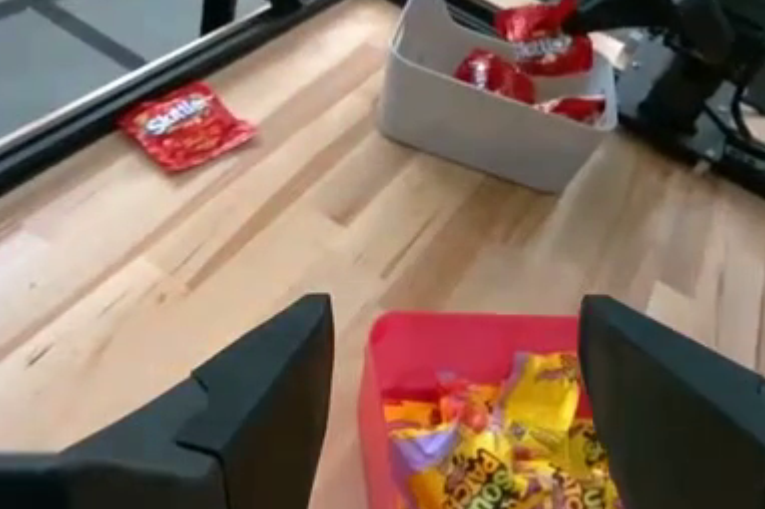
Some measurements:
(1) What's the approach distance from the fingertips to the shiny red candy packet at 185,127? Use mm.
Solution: 392 millimeters.
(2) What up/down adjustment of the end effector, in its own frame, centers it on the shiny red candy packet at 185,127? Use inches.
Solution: Down: 2.0 inches.
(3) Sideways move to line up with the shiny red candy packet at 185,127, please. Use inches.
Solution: Left: 7.1 inches.
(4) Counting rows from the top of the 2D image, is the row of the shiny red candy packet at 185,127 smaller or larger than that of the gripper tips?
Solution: Smaller.
